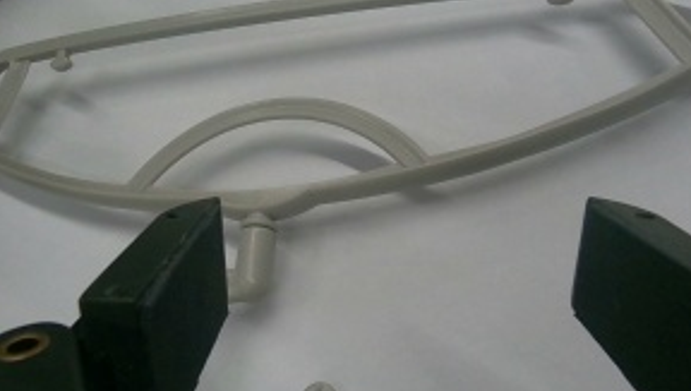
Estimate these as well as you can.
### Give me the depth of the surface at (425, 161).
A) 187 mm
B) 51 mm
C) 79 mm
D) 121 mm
A

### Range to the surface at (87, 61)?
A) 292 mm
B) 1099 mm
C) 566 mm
A

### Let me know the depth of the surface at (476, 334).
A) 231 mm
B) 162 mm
B

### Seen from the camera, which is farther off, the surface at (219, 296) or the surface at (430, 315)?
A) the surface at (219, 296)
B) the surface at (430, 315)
B

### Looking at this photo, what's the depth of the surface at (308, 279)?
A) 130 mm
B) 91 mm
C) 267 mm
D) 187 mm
D

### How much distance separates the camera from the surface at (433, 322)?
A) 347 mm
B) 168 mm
B

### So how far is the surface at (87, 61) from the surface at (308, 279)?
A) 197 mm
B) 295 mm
A

